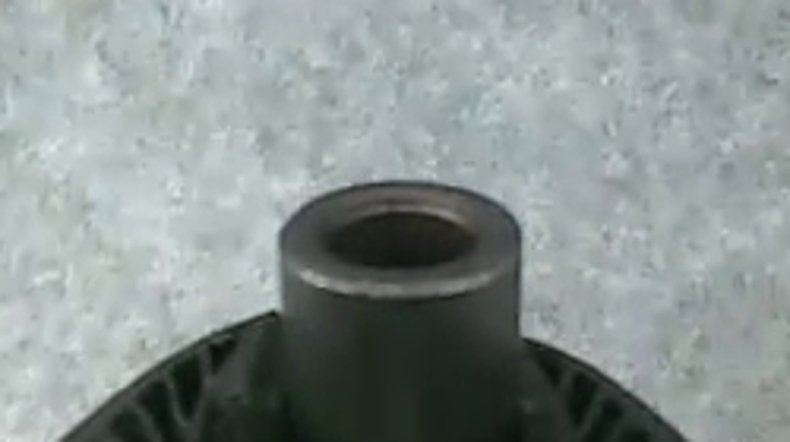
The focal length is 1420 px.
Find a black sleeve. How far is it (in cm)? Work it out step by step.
Location: (396, 307)
Endpoints: (297, 429), (518, 419)
Apparent span = √((518 − 297)² + (429 − 419)²) = 221 px
True span ≈ 1.9 cm
Distance = focal length × true span ÷ apparent span = 1420 × 1.9 ÷ 221 = 12.2 cm
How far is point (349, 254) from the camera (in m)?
0.128
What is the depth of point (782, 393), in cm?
22.5
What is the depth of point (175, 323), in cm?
24.1
